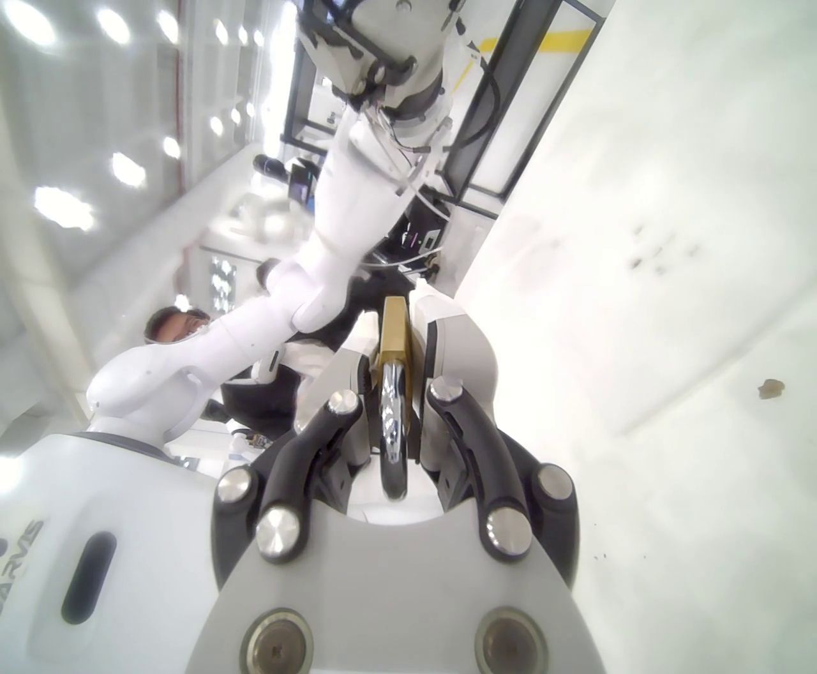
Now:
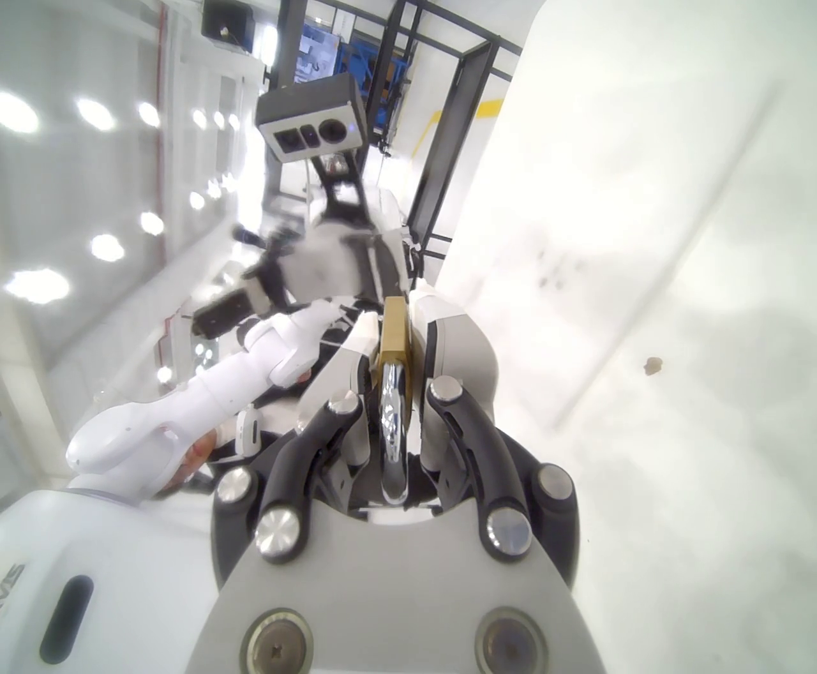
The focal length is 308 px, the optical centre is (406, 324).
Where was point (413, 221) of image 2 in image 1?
[451, 165]
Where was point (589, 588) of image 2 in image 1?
[639, 601]
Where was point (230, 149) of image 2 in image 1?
[252, 69]
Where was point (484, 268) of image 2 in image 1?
[552, 234]
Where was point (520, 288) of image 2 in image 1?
[601, 265]
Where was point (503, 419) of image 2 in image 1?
[556, 407]
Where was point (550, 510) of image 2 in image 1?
on the gripper
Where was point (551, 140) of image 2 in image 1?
[670, 85]
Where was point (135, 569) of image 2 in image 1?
[161, 525]
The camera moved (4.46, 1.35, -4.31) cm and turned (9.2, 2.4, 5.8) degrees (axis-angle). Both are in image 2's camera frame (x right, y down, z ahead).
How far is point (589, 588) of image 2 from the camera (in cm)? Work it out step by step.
Same point in image 1: (639, 601)
Lens distortion: too large to triangulate
Depth by eye ≈ 22.3 cm
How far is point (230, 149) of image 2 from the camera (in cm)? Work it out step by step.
Same point in image 1: (252, 69)
Lens distortion: too large to triangulate
Depth by eye ≈ 475.5 cm
